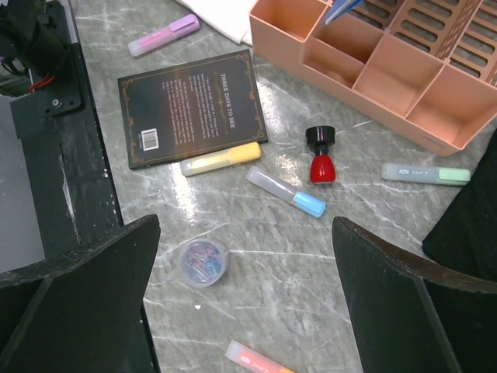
> If you push the red-and-black stamp sideways from its right side, as seen from the camera, does it move away from the gripper or toward the gripper?
Toward the gripper
> If you push the red-and-black stamp sideways from its right side, as seen from the camera, does it move away from the gripper or toward the gripper?
Toward the gripper
